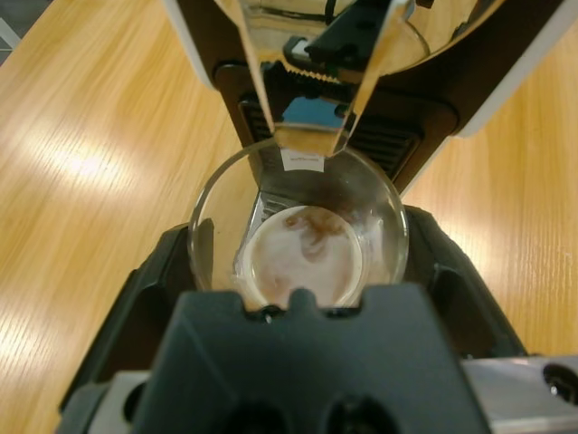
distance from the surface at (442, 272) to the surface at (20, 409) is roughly 10.6 inches
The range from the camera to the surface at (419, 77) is 3.1 inches.
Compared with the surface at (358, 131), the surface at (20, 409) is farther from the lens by 2.5 inches.
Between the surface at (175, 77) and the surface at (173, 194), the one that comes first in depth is the surface at (173, 194).
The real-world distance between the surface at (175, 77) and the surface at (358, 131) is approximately 9.0 inches.
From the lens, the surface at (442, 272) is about 3.0 inches away.
